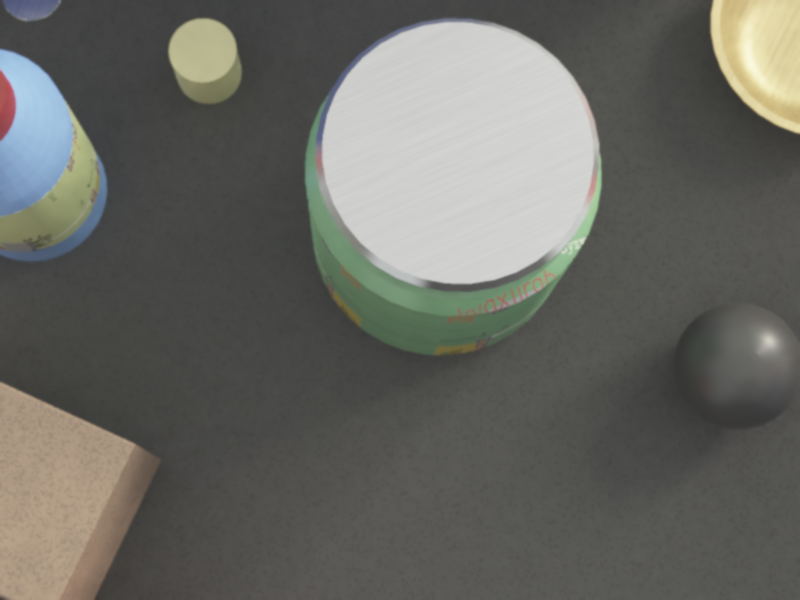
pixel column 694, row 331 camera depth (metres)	0.47
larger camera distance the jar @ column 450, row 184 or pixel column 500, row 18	pixel column 500, row 18
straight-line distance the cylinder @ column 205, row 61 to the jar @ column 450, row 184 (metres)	0.13
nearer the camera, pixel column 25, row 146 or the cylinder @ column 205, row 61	pixel column 25, row 146
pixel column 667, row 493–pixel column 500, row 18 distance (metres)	0.18
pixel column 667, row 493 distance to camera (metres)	0.49
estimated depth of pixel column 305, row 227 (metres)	0.51
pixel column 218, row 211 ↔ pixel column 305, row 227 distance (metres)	0.03
